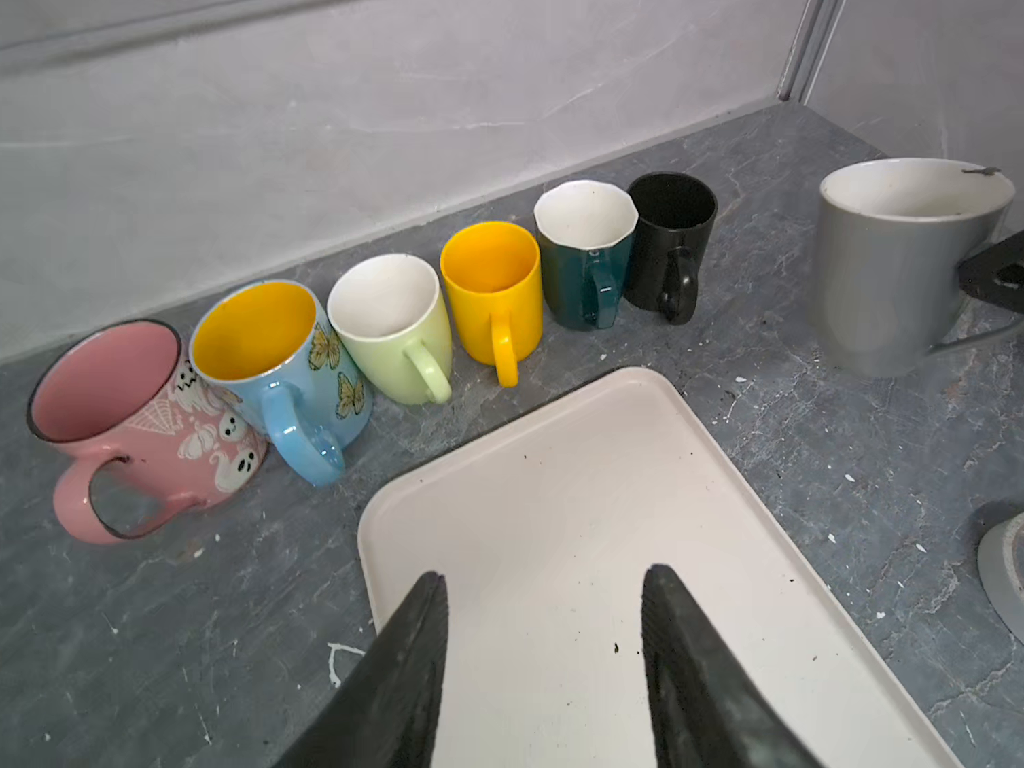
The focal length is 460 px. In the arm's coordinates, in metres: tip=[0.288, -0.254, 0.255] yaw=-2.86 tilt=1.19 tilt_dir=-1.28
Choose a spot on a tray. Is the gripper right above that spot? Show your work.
Tray: at (597, 489)
Where the gripper would land: (557, 711)
Gap right in the image ≈ 0.035 m
Gap up in the image ≈ 0.126 m
Image right, in the arm's axes = (cos(yaw), sin(yaw)) = (cos(-2.86), sin(-2.86)) = (-0.961, -0.278)
Image up, in the arm's axes = (-sin(yaw), cos(yaw)) = (0.278, -0.961)
Move = gap right × image right + gap up × image up = 0.035 × (-0.961, -0.278) + 0.126 × (0.278, -0.961) = (0.001, -0.131) m
Target = tip + move = (0.288, -0.254) + (0.001, -0.131) = (0.289, -0.385) m
Length of the move = √(0.001² + (-0.131)²) = 0.131 m
Lined up (within 0.02 m)? 0.131 ≥ 0.02, so no
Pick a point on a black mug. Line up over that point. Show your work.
Black mug: at (675, 200)
Where the gripper would land: (557, 711)
Gap right in the image ≈ 0.126 m
Gap up in the image ≈ 0.361 m
Image right, in the arm's axes = (cos(yaw), sin(yaw)) = (cos(-2.86), sin(-2.86)) = (-0.961, -0.278)
Image up, in the arm's axes = (-sin(yaw), cos(yaw)) = (0.278, -0.961)
Move = gap right × image right + gap up × image up = 0.126 × (-0.961, -0.278) + 0.361 × (0.278, -0.961) = (-0.021, -0.382) m
Target = tip + move = (0.288, -0.254) + (-0.021, -0.382) = (0.267, -0.636) m
Length of the move = √((-0.021)² + (-0.382)²) = 0.383 m
Lined up before the move (within 0.02 m)? 0.383 ≥ 0.02, so no
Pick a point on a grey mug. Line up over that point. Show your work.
Grey mug: at (906, 291)
Where the gripper would land: (557, 711)
Gap right in the image ≈ 0.186 m
Gap up in the image ≈ 0.145 m
Image right, in the arm's axes = (cos(yaw), sin(yaw)) = (cos(-2.86), sin(-2.86)) = (-0.961, -0.278)
Image up, in the arm's axes = (-sin(yaw), cos(yaw)) = (0.278, -0.961)
Move = gap right × image right + gap up × image up = 0.186 × (-0.961, -0.278) + 0.145 × (0.278, -0.961) = (-0.138, -0.191) m
Target = tip + move = (0.288, -0.254) + (-0.138, -0.191) = (0.150, -0.445) m
Length of the move = √((-0.138)² + (-0.191)²) = 0.236 m
Lined up before the move (within 0.02 m)? 0.236 ≥ 0.02, so no
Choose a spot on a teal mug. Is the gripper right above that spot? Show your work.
Teal mug: at (584, 212)
Where the gripper would land: (557, 711)
Gap right in the image ≈ 0.036 m
Gap up in the image ≈ 0.330 m
Image right, in the arm's axes = (cos(yaw), sin(yaw)) = (cos(-2.86), sin(-2.86)) = (-0.961, -0.278)
Image up, in the arm's axes = (-sin(yaw), cos(yaw)) = (0.278, -0.961)
Move = gap right × image right + gap up × image up = 0.036 × (-0.961, -0.278) + 0.330 × (0.278, -0.961) = (0.057, -0.327) m
Target = tip + move = (0.288, -0.254) + (0.057, -0.327) = (0.345, -0.581) m
Length of the move = √(0.057² + (-0.327)²) = 0.332 m
Lined up (within 0.02 m)? 0.332 ≥ 0.02, so no
